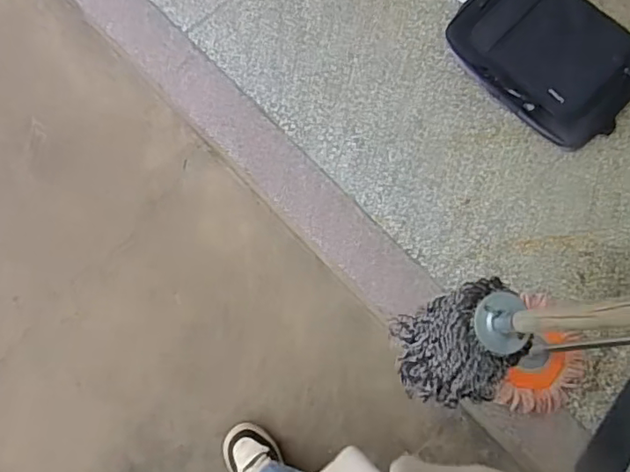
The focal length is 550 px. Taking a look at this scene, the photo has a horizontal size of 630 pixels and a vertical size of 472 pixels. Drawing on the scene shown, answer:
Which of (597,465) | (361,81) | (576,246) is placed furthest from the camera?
(361,81)

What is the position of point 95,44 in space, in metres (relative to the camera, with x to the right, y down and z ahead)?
(-0.553, -0.495, 1.488)

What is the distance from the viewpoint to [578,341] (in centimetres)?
106.1

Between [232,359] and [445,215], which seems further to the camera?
[232,359]

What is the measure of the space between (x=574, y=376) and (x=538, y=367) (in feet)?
0.289

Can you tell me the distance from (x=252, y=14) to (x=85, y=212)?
627mm

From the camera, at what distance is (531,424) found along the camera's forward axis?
1055 millimetres

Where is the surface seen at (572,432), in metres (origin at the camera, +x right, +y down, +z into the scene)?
(0.502, 0.384, 1.041)

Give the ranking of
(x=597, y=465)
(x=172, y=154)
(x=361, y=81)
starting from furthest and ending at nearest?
(x=172, y=154)
(x=361, y=81)
(x=597, y=465)

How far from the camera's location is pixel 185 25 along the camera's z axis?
1318 millimetres

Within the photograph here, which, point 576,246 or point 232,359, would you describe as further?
point 232,359

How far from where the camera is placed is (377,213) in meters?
1.183

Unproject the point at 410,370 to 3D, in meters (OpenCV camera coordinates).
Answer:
(0.155, 0.214, 0.885)

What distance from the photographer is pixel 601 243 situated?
111.9 cm

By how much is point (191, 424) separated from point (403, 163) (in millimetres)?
728

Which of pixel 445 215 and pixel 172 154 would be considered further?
pixel 172 154

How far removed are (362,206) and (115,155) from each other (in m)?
0.657

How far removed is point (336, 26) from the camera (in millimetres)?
1300

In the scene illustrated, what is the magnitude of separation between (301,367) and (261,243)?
0.973ft

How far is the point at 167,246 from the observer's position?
136.4 centimetres

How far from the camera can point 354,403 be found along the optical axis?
1229 mm

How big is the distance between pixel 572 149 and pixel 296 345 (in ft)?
2.522

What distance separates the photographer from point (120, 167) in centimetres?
143.6
